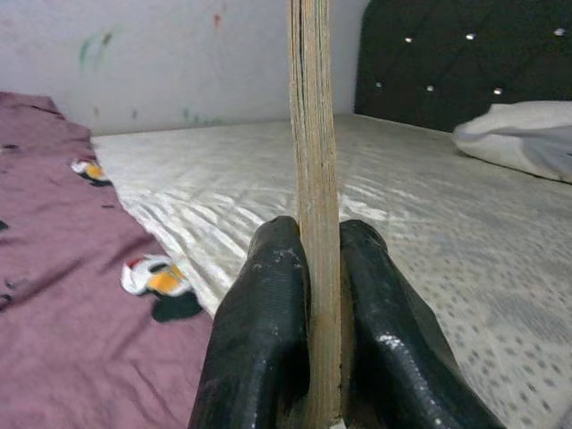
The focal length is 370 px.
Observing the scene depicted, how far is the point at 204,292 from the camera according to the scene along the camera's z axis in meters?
0.438

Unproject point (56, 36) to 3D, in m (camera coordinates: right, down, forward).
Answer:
(-0.687, -0.526, 1.069)

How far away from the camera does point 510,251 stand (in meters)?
0.540

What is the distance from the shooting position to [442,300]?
1.403 ft

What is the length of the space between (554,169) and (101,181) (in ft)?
3.440

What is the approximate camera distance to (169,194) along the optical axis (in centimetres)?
72.7

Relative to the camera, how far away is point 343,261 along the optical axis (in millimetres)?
75

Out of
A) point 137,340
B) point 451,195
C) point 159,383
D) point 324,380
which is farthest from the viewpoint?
point 451,195

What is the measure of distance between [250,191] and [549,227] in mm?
547

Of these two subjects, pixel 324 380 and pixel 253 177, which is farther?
pixel 253 177

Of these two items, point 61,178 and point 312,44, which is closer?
point 312,44

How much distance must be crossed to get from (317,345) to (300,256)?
1.7cm

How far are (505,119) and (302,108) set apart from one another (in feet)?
3.629

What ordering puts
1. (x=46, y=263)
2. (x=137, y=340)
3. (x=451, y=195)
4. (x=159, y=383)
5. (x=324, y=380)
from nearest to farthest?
(x=324, y=380) → (x=159, y=383) → (x=137, y=340) → (x=46, y=263) → (x=451, y=195)

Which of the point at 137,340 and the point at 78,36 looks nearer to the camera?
the point at 137,340

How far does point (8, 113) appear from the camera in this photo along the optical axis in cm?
97.4

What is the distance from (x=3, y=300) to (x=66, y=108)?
0.973 m

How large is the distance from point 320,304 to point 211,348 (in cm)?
2.2

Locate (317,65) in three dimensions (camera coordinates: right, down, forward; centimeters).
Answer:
(0.6, -3.3, 8.2)

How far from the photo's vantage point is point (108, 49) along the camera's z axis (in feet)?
3.786

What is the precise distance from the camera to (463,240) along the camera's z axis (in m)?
0.570

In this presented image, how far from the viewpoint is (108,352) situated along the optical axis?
31.2cm

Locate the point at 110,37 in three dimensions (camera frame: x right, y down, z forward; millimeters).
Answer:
(-568, -562, 1145)
